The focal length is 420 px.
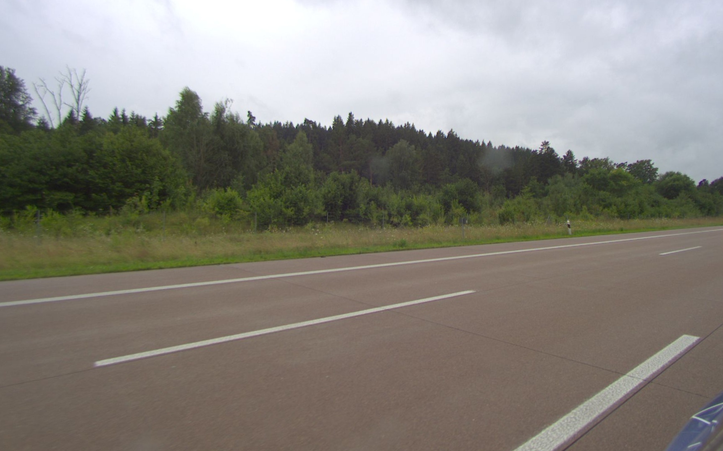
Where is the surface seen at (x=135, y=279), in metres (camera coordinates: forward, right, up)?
(8.89, -4.72, -1.09)

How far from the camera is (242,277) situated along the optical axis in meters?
9.25

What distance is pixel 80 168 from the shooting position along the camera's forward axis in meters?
30.1

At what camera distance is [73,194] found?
29767 millimetres

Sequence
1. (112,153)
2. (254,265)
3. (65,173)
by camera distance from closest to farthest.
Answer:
1. (254,265)
2. (65,173)
3. (112,153)

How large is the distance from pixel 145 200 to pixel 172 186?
12.1ft

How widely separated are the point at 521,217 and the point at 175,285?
46.5m

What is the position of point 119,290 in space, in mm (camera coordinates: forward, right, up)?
(7707, -4377, -1124)

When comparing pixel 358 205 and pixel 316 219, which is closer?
pixel 316 219

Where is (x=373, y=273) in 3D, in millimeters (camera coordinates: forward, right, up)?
(9865, 292, -1093)

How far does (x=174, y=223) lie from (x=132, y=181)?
6.40m

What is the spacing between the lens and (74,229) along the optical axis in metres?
25.5

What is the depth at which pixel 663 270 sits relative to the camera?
10.7 metres

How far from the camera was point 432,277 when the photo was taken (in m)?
9.39

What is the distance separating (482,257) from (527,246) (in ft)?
18.5

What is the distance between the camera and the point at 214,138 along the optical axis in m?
45.1

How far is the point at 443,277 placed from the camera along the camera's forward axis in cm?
935

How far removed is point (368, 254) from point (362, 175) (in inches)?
1126

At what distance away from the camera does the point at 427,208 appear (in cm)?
4167

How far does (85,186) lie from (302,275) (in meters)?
30.9

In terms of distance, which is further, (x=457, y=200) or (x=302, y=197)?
(x=457, y=200)

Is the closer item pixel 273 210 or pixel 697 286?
pixel 697 286

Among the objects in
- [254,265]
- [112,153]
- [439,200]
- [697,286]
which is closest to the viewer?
[697,286]
